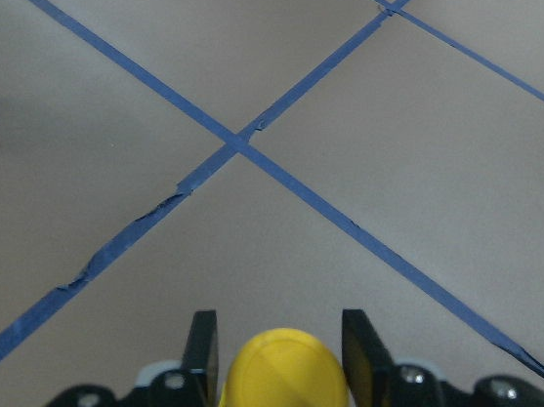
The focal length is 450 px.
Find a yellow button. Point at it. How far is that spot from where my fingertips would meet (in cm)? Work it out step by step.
Where the fingertips would meet: at (278, 336), depth: about 16.0 cm
Yellow button: at (283, 368), depth: about 14.3 cm
Forward = object depth - fingertip depth = 14.3 - 16.0 = -1.7 cm
Right of the fingertips: about 0.0 cm
Down from the fingertips: about 0.4 cm
Total distance = sqrt(forward^2 + right^2 + down^2) = sqrt((-1.7)^2 + 0.0^2 + 0.4^2) = 1.7 cm
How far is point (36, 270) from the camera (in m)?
0.222
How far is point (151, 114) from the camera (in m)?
0.293
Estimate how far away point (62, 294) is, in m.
0.218
